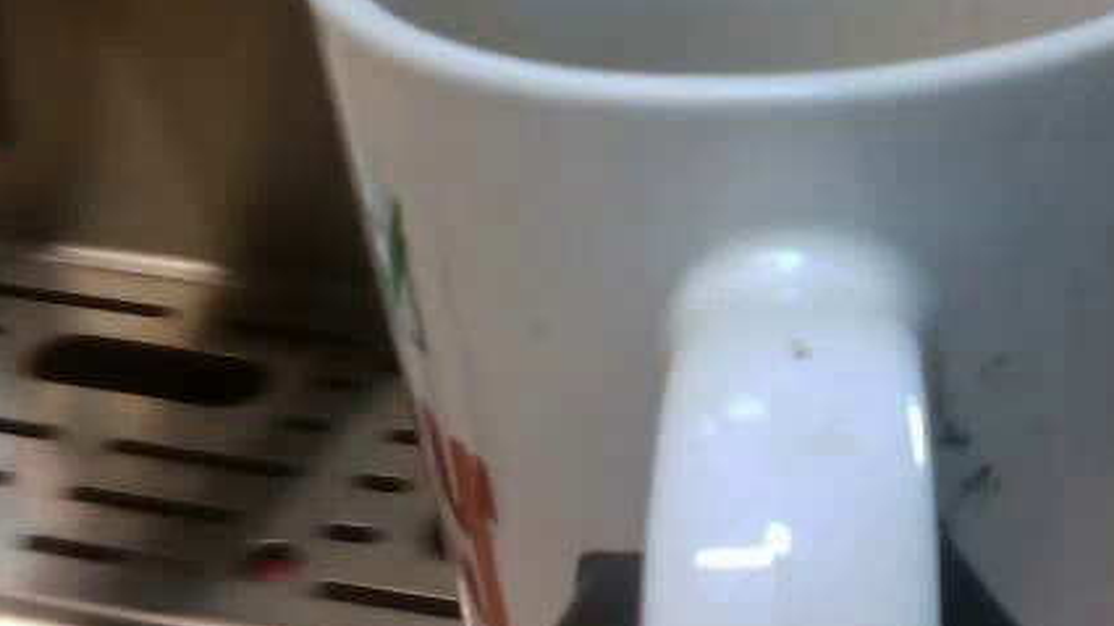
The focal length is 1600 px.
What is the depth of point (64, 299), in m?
0.379
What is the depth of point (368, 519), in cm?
33.2
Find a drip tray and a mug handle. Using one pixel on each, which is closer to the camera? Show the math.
Drip tray: at (171, 580), depth ≈ 31.6 cm
Mug handle: at (790, 574), depth ≈ 8.8 cm
Comparison: 8.8 < 31.6
Answer: mug handle
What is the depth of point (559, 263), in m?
0.120
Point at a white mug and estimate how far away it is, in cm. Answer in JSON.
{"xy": [800, 95], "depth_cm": 11.0}
